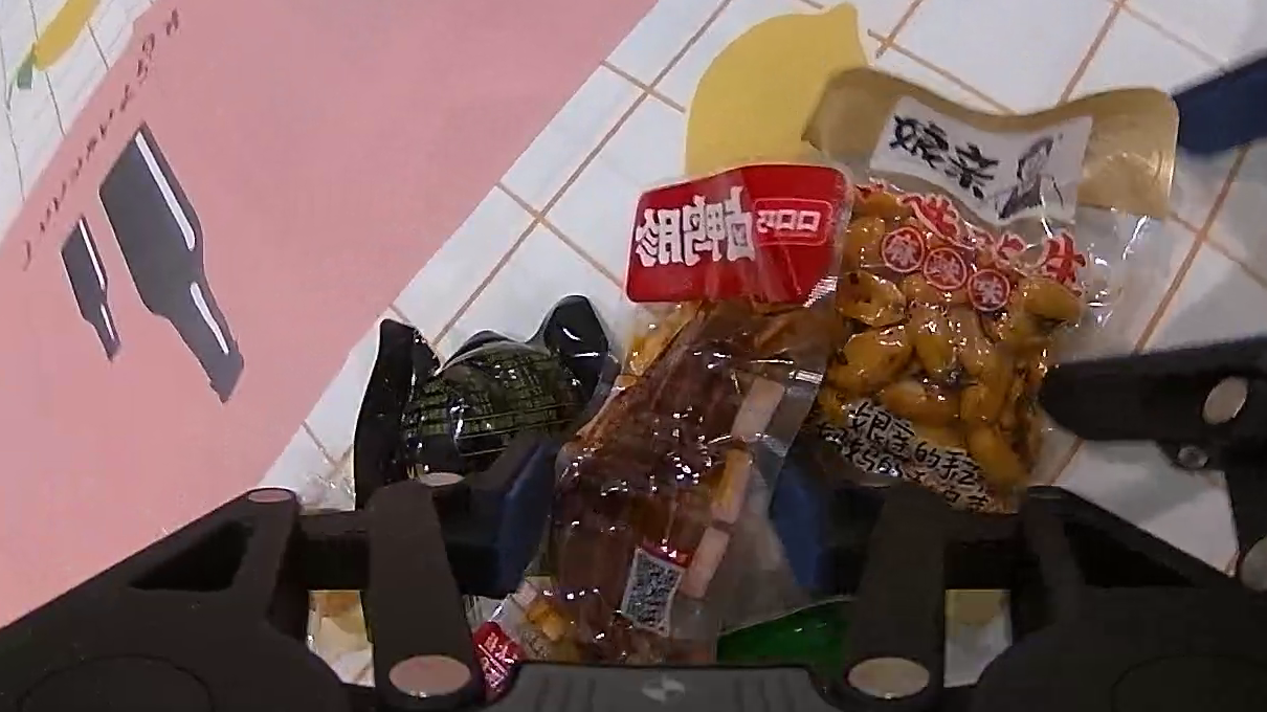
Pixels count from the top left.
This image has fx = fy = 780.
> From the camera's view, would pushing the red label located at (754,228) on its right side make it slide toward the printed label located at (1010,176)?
no
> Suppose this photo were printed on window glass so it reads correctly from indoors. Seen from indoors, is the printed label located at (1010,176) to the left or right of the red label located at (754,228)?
right
